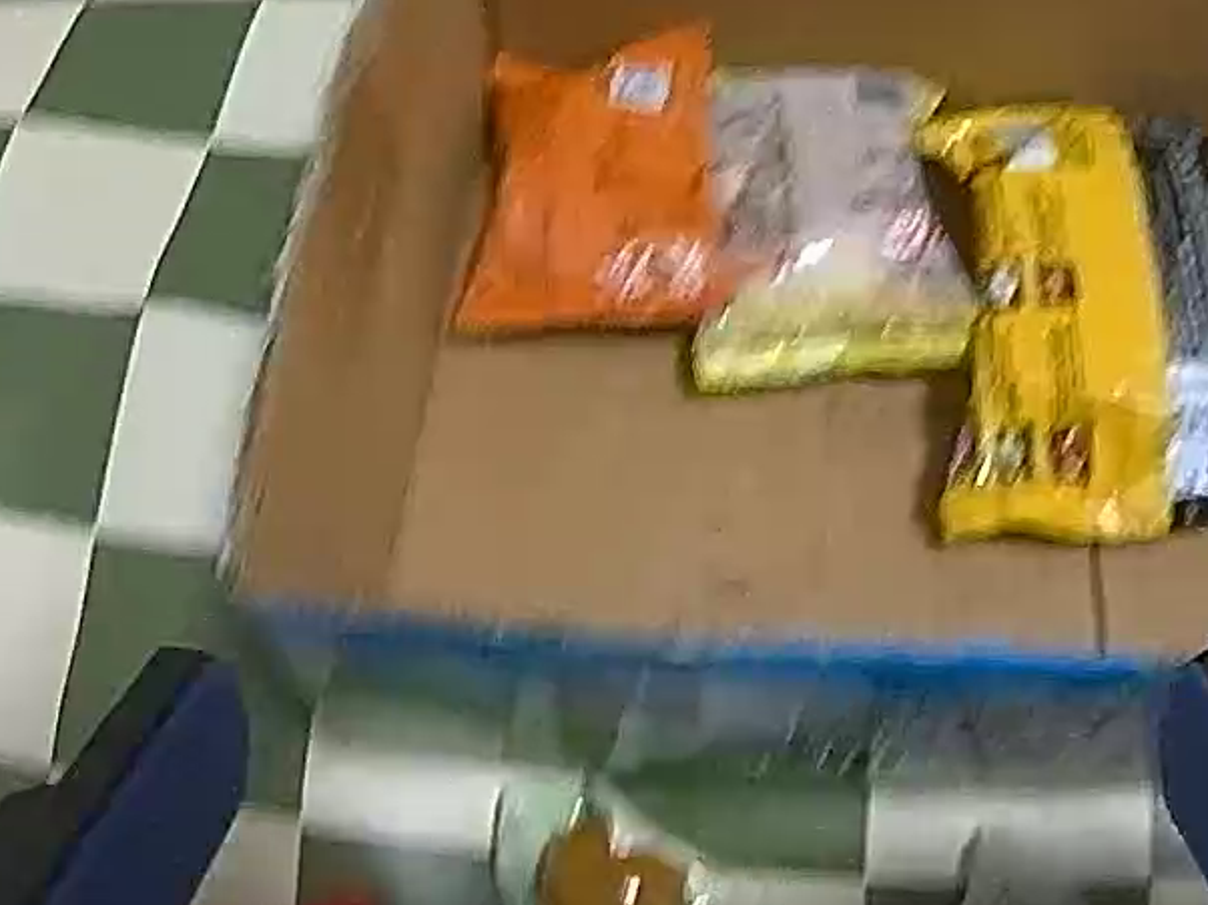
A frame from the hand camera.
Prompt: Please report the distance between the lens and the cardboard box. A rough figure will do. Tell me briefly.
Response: The camera is 0.32 m from the cardboard box.

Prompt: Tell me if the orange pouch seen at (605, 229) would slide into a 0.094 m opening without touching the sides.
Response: yes

